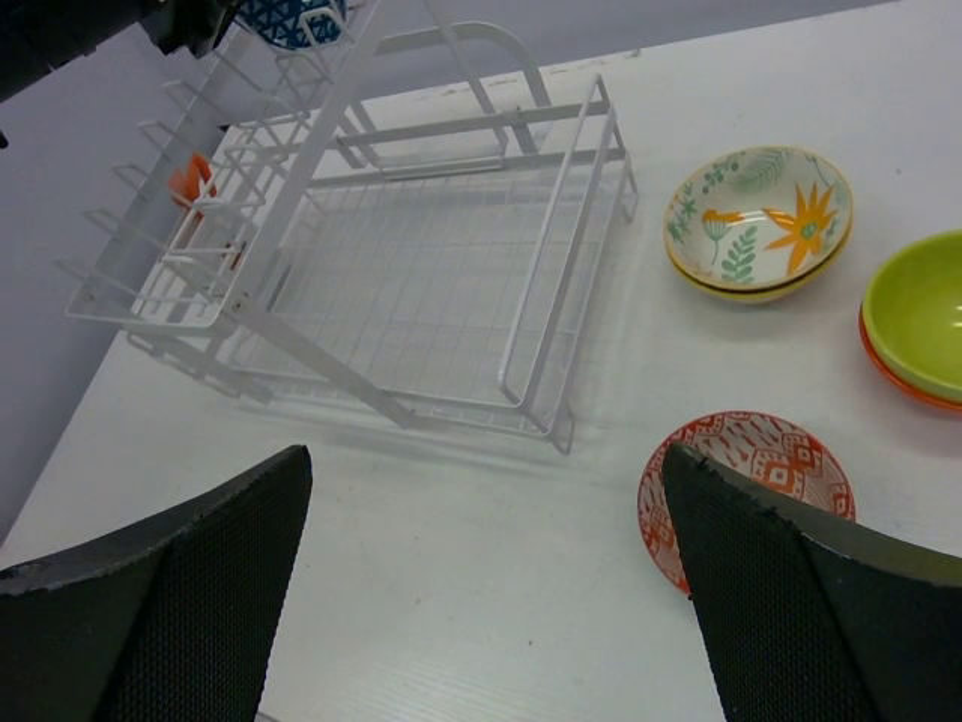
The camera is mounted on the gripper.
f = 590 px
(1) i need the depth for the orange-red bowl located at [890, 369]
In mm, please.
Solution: 336 millimeters
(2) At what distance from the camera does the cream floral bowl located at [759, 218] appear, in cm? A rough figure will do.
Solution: 45 centimeters
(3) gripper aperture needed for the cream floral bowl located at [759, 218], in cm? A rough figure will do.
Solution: 12 centimeters
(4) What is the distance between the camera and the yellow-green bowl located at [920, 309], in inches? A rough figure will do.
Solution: 14 inches
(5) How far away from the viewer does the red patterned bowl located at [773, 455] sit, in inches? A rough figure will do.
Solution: 15 inches
